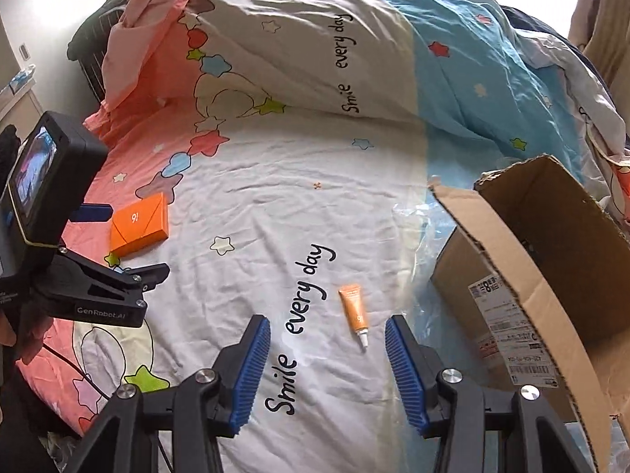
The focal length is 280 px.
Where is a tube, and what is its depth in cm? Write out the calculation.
Location: (355, 307)
Opposite edges: (348, 285), (362, 348)
Size in pixels = sqrt((362 - 348)^2 + (348 - 285)^2) = 65 px
Real size: about 7.5 cm
Depth = focal length * real size / size in pixels = 280 * 7.5 / 65 = 32.3 cm
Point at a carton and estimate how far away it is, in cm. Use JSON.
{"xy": [552, 268], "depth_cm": 29.1}
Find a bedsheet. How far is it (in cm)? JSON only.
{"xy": [281, 178], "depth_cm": 40.8}
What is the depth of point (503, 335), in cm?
22.8
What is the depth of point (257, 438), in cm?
23.9
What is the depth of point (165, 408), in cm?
6.4
